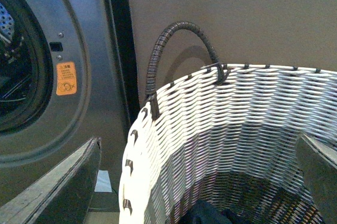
Input: wrist view, how much up or down to line the jaws with the dark navy fabric garment at 205,218? Tell me briefly.
Output: Roughly 14.4 inches down.
Input: How much reach is still needed along the approach axis to get level with the white woven basket at 249,114? Tell me briefly.
Output: It's 10.4 inches.
Input: What's the sideways correction so the jaws line up with the white woven basket at 249,114? Tell me briefly.
Output: Best guess: 5.0 inches right.
